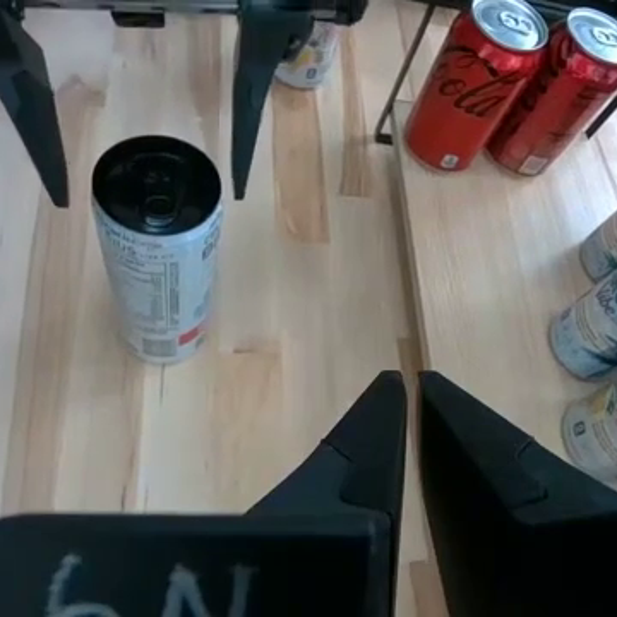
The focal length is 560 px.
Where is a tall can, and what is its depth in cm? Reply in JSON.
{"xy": [155, 173], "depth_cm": 24.9}
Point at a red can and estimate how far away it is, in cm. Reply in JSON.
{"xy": [491, 60], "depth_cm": 35.5}
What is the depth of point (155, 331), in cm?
31.9
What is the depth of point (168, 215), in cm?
24.4
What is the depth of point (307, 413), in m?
0.379
